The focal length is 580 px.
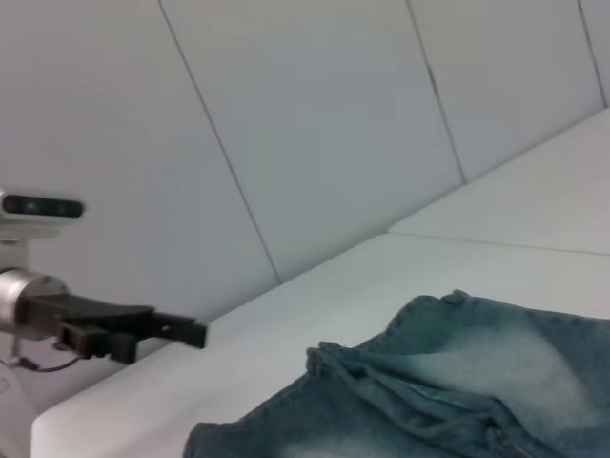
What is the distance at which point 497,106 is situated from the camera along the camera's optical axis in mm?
1056

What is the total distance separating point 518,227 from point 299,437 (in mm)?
425

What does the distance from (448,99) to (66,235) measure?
0.660m

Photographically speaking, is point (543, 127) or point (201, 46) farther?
point (543, 127)

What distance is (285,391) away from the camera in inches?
20.75

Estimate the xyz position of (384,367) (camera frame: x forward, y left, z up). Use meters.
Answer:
(0.497, -0.064, -0.118)

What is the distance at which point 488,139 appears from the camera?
3.467 ft

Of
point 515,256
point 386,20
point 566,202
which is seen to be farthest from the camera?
point 386,20

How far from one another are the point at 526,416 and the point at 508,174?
27.92 inches

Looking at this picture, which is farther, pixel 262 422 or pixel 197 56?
pixel 197 56

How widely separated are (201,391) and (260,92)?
1.519 feet

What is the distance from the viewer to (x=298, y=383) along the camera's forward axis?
0.531 m

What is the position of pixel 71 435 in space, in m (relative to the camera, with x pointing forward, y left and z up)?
(0.679, 0.278, -0.239)

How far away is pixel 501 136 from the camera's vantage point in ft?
3.501

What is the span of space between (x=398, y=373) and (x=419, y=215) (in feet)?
1.751

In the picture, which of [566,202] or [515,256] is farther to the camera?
[566,202]

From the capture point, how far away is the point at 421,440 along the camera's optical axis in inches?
16.31

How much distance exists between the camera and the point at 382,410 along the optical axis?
17.95 inches

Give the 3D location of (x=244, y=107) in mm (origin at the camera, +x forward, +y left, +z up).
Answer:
(885, 101, 189)

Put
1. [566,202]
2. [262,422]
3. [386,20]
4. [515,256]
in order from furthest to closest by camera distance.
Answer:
[386,20] > [566,202] > [515,256] > [262,422]

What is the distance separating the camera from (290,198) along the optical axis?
92.8cm

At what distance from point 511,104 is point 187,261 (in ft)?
2.133

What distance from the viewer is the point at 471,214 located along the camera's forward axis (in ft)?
2.874
